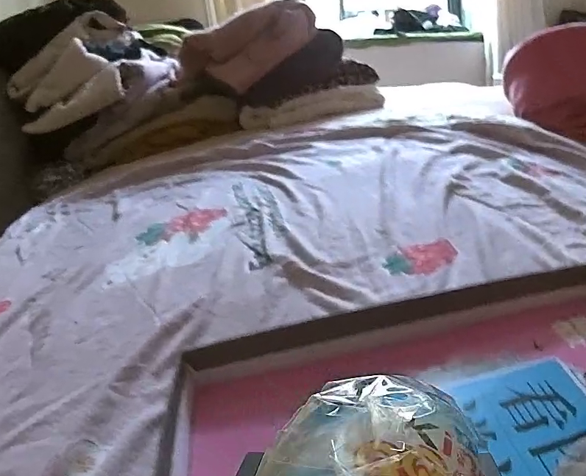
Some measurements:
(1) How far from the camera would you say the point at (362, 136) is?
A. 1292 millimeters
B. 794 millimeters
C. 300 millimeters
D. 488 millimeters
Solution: B
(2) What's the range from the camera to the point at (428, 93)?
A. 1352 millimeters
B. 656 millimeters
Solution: A
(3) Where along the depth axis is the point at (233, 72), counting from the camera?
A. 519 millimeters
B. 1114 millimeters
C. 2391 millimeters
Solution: B
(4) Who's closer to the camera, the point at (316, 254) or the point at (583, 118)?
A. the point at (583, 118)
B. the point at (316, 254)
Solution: B
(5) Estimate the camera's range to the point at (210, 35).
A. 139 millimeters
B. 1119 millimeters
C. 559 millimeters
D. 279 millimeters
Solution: B
